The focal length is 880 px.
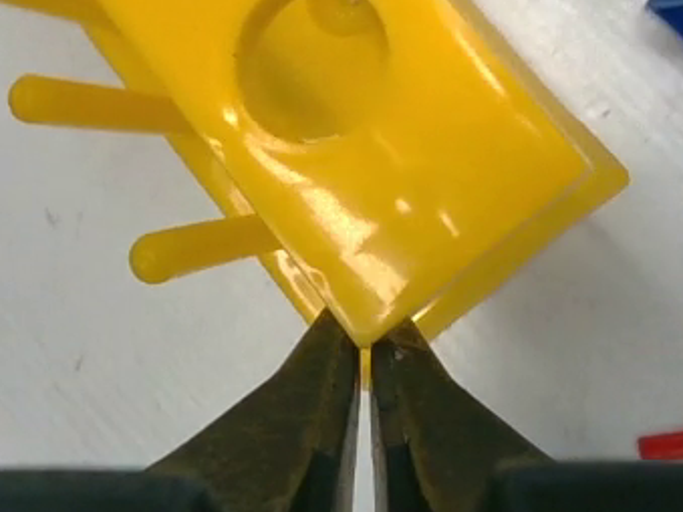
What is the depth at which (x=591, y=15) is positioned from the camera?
0.19 meters

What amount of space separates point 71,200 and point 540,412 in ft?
0.44

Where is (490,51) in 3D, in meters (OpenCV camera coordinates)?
(0.020, -0.027, 0.115)

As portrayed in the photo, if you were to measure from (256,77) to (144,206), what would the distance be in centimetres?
11.3

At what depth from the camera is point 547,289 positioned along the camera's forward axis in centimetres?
19.8

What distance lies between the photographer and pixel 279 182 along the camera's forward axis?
0.12 metres

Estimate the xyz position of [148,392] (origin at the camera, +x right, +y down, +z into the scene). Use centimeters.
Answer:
(-5.0, 3.5, 23.3)

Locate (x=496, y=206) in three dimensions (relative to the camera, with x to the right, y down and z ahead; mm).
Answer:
(21, -7, 116)

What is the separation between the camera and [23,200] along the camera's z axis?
24.1cm

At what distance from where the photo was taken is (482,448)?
86 millimetres

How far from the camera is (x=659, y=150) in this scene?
188 millimetres

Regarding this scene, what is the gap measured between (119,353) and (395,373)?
14.2 centimetres

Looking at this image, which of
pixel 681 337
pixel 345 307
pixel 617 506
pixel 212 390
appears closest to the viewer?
pixel 617 506

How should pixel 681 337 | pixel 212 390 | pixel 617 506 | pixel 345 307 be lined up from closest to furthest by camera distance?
pixel 617 506, pixel 345 307, pixel 681 337, pixel 212 390

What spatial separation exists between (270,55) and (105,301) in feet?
0.42

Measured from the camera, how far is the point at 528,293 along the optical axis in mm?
199

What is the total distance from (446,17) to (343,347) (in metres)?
0.05

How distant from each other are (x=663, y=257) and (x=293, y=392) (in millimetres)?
116

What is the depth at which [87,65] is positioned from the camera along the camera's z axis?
231 mm

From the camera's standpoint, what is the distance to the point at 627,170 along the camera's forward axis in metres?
0.19

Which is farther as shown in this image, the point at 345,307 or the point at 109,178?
the point at 109,178

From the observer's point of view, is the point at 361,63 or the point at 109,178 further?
the point at 109,178
